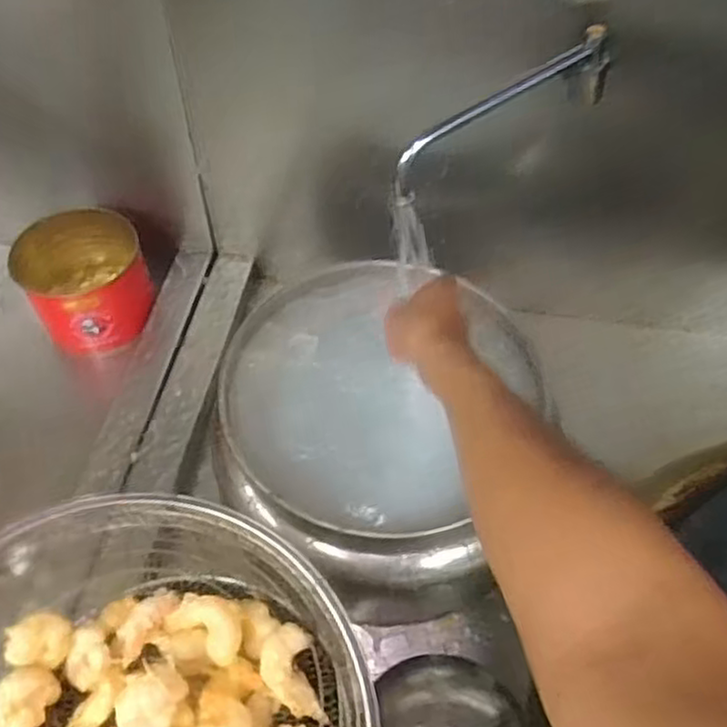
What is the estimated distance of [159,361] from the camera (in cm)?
89.9

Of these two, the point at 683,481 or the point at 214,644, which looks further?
the point at 683,481

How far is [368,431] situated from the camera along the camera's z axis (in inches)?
28.36

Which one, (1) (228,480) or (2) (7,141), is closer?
(1) (228,480)

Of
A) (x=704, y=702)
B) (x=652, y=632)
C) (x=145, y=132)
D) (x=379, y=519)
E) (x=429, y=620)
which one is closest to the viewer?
(x=704, y=702)

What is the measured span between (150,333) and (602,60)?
60.4cm

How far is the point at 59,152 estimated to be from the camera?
1.01 metres

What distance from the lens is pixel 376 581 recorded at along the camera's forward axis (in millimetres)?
670

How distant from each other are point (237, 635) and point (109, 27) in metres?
0.78

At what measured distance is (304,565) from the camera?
52.0 centimetres

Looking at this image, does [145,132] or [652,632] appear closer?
[652,632]

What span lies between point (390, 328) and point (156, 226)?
1.536 ft

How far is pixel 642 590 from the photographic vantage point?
332 millimetres

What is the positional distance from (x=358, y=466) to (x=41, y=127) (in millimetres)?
687

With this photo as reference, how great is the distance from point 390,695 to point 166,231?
63.3 centimetres

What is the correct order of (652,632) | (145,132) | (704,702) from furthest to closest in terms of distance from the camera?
(145,132) > (652,632) > (704,702)

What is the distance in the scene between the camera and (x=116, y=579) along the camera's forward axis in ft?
2.35

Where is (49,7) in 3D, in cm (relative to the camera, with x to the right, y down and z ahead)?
(-40.8, -46.3, 92.9)

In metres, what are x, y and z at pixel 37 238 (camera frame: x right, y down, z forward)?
(-0.408, -0.156, 0.899)

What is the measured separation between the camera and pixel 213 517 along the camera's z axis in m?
0.53

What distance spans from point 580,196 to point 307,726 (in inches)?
29.70

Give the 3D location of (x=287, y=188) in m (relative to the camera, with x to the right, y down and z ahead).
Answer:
(-0.099, -0.228, 0.943)

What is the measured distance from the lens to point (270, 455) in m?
0.72
